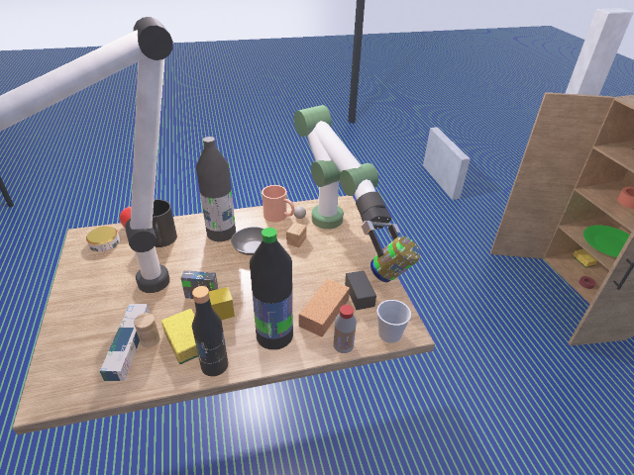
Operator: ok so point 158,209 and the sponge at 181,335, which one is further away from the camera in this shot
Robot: point 158,209
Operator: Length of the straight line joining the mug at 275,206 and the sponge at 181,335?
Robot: 1.7 feet
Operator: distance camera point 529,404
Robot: 5.6 feet
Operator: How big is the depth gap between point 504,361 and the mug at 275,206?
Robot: 1.4 feet
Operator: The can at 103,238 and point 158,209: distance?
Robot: 0.6 feet
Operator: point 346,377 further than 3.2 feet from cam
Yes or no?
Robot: yes
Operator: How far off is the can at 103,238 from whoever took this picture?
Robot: 4.3 feet
